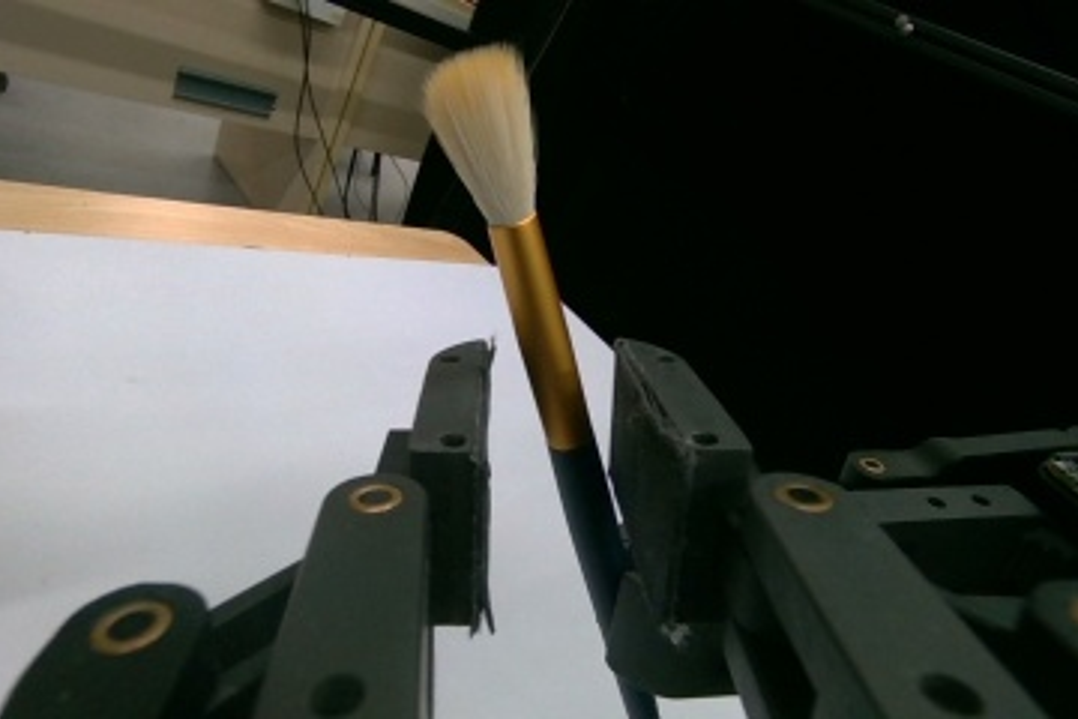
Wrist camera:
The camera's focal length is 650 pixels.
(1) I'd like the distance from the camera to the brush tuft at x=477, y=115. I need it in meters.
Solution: 0.073 meters
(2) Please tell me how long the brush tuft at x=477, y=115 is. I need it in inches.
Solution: 0.8 inches
